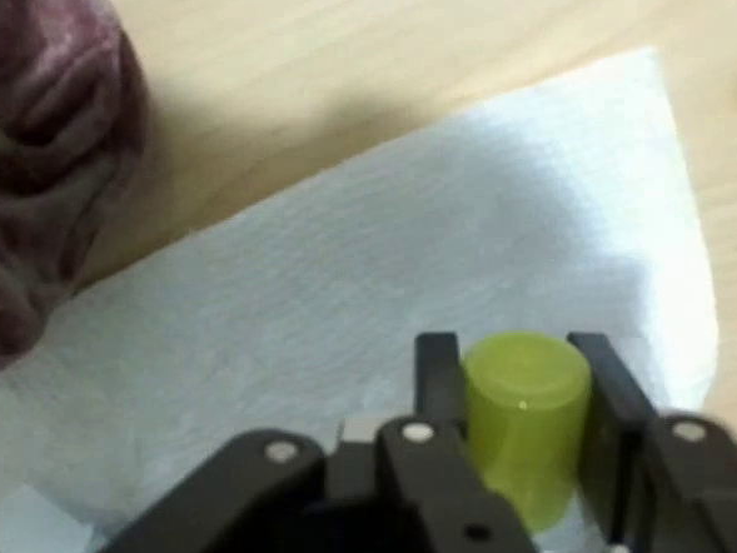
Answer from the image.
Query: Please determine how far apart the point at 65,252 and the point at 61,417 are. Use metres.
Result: They're about 0.054 m apart.
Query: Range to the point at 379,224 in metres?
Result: Around 0.213 m.
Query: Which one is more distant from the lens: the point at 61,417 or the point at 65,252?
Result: Farther: the point at 61,417
